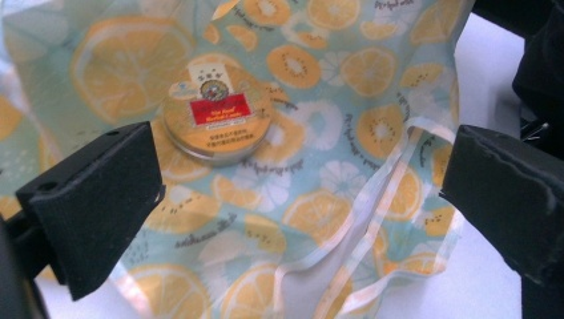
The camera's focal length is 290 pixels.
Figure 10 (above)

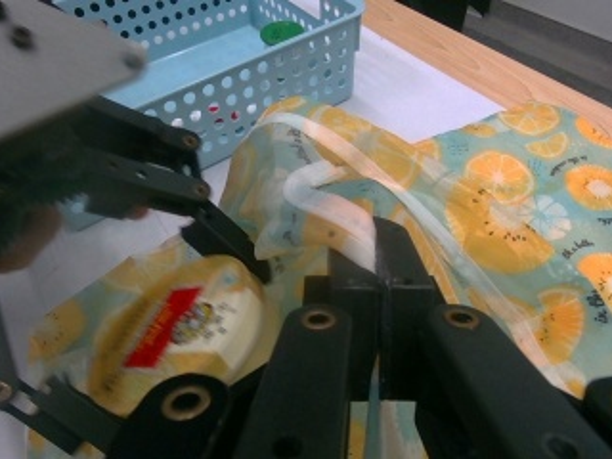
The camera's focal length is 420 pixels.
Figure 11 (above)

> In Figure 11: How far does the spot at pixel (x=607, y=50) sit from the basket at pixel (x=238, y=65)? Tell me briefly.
Approximately 1.665 meters.
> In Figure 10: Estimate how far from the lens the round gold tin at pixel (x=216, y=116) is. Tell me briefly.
Estimated at 0.181 meters.
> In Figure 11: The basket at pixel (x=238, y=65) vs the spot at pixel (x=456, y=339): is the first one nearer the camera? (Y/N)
N.
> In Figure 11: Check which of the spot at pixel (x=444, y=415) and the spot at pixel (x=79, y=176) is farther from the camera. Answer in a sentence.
That's the spot at pixel (x=79, y=176).
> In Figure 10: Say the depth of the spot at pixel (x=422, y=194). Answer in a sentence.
It's roughly 0.215 meters from the lens.
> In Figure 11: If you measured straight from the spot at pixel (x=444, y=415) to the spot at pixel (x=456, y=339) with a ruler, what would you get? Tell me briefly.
approx 0.013 meters
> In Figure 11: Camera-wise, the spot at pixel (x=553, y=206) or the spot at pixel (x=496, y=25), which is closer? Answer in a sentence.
The spot at pixel (x=553, y=206) is the nearer one.
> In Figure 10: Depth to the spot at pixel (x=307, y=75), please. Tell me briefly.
Looks like 0.247 meters.
